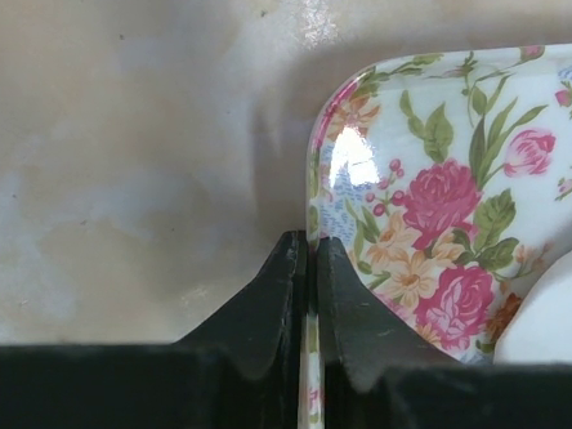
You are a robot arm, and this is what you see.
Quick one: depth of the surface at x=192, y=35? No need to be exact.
12 cm

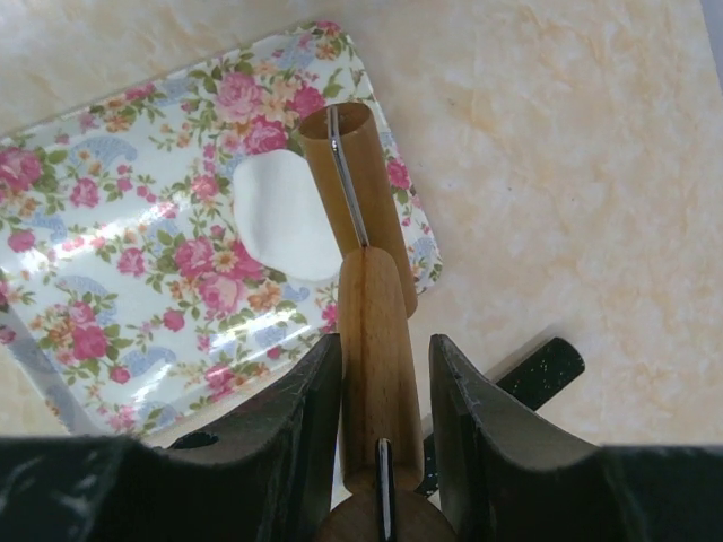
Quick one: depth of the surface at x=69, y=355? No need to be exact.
35 cm

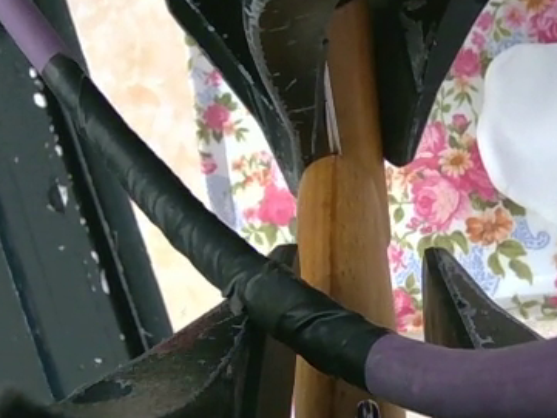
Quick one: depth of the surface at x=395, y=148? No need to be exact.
22 cm

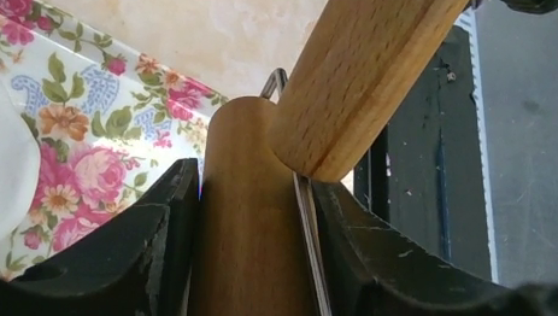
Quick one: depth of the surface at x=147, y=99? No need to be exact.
30 cm

